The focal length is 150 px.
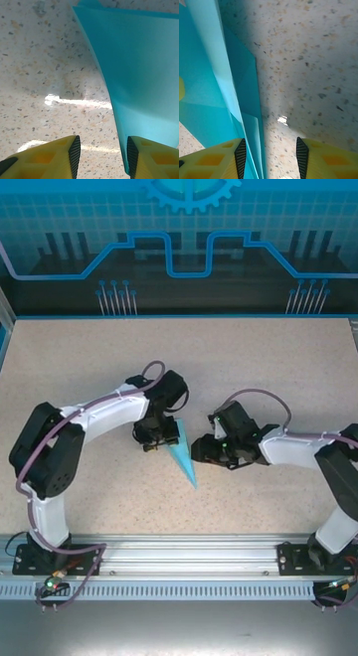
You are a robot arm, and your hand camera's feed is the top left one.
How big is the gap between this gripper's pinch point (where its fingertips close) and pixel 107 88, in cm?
4.1

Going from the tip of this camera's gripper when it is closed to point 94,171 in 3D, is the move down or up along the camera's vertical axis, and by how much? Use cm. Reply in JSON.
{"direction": "down", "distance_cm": 5.6}

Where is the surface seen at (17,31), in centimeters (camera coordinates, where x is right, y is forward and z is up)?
(-4.5, 9.5, 3.7)

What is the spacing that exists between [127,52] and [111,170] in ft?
0.425

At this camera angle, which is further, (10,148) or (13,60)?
(10,148)

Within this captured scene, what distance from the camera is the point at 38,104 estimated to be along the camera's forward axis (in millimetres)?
120

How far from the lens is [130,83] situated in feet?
0.361

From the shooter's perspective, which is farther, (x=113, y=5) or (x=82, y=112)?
(x=82, y=112)

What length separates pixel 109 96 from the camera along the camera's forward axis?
0.383 ft

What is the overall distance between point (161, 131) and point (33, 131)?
4.62 inches

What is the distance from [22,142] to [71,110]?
0.192 feet

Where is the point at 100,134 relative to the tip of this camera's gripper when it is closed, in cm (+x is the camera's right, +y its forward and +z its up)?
(0.2, 4.2, -0.8)

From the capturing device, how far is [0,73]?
10.8 cm

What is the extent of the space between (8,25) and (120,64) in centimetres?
7.7

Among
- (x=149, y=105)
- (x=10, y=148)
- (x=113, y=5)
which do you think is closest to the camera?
(x=113, y=5)

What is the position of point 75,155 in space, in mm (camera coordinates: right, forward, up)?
(-8, 83, -37)

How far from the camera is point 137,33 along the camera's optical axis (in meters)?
0.094

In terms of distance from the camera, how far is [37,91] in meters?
0.114

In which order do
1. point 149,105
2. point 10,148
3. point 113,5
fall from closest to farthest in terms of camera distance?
point 113,5, point 149,105, point 10,148

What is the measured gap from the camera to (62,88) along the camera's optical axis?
0.371ft

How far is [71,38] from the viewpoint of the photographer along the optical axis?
97mm

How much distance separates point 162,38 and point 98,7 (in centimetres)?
4.8

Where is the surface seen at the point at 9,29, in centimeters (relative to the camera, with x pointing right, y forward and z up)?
(-5.0, 9.5, 3.8)

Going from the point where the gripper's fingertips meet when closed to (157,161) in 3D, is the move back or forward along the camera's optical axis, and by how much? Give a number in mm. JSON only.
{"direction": "back", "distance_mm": 26}

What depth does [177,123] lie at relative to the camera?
13.0 cm

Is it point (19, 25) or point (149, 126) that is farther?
point (149, 126)
